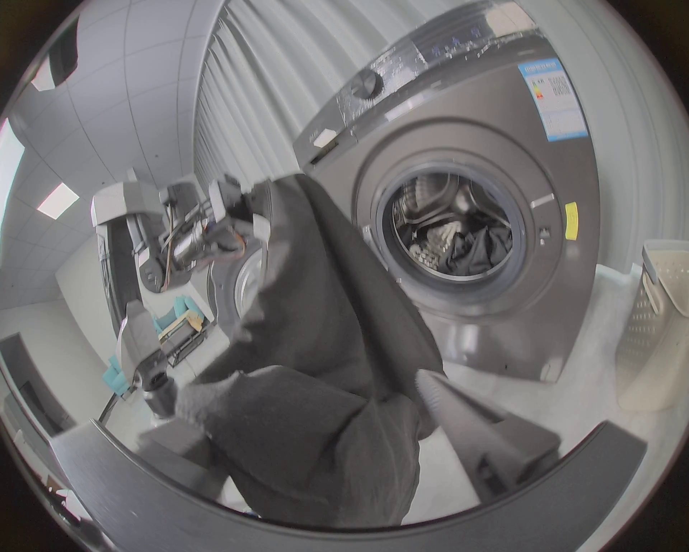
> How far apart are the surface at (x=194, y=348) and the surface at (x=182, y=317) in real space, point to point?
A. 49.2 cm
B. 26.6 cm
A
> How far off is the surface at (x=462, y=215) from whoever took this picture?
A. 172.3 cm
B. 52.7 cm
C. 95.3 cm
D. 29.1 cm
B
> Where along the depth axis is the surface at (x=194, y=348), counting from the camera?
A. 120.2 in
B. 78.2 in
B
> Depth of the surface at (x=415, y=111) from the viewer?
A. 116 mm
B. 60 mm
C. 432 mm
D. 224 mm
D
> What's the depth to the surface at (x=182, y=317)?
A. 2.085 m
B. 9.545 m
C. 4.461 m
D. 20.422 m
A
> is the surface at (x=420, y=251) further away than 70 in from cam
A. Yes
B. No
B
